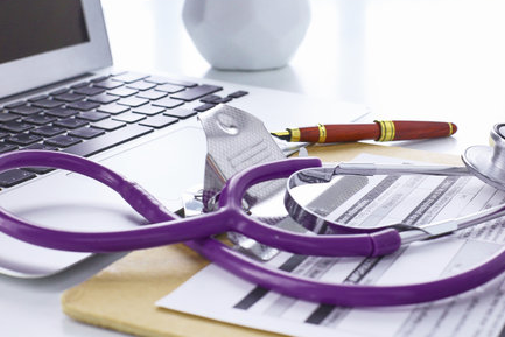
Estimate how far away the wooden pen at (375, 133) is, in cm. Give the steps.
Edge pixels: (272, 135), (456, 128)
Actual span across the view ≈ 13.1 cm
Span in the image = √((456 - 272)² + (135 - 128)²) = 184 px
Focal length ≈ 1430 px
Depth = focal length · actual span / span in the image = 1430 · 13.1 / 184 = 101.8 cm
